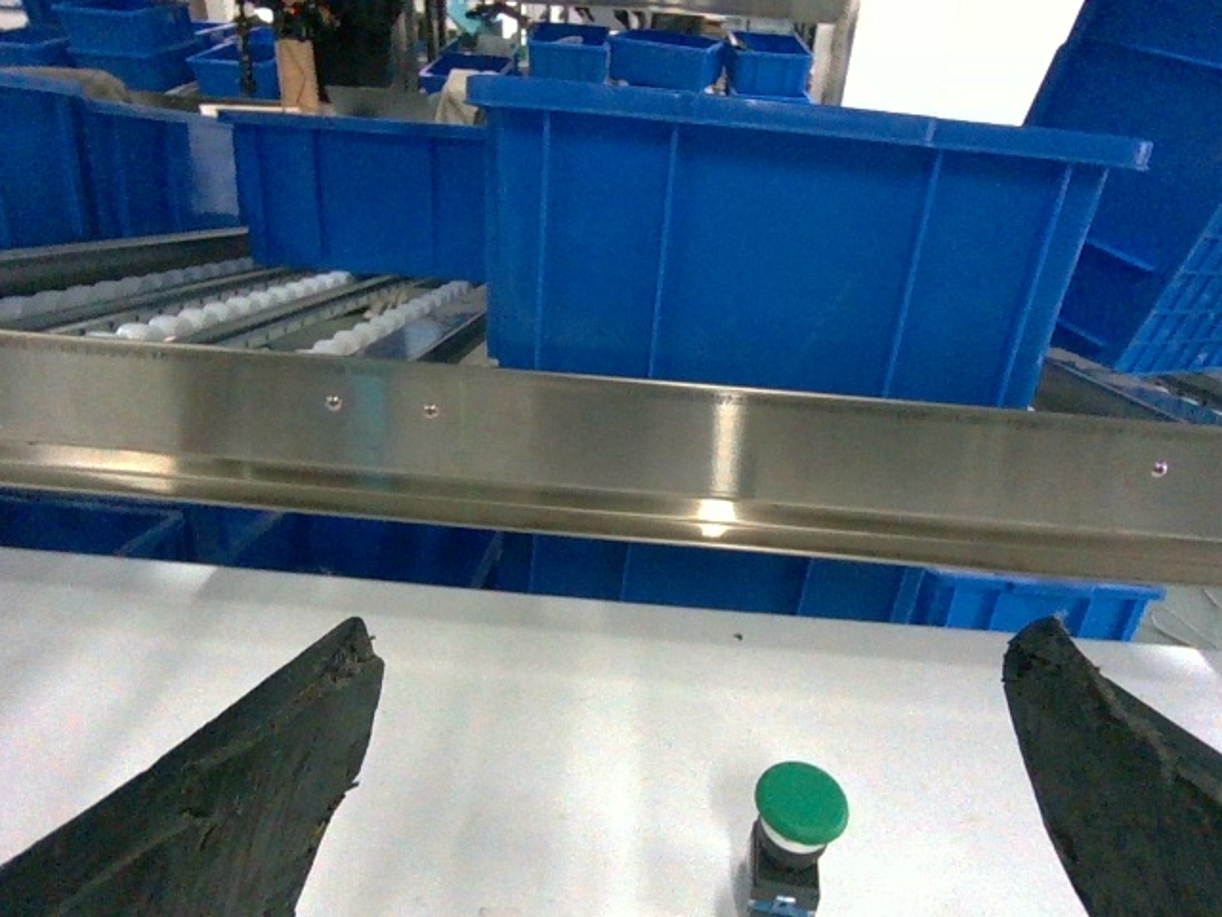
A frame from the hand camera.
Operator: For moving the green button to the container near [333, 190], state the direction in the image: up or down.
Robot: up
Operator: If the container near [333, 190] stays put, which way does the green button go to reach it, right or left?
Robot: left
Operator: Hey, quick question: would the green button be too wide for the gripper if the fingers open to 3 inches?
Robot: no
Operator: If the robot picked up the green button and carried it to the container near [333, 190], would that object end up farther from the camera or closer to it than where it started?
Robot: farther
